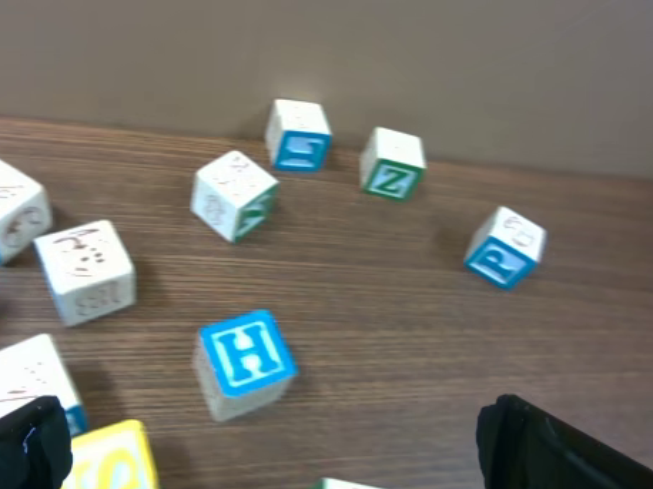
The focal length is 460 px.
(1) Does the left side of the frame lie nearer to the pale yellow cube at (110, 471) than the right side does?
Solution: Yes.
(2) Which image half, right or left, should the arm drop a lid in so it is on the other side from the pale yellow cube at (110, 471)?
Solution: Right.
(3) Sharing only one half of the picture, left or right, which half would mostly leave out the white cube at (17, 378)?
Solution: Right.
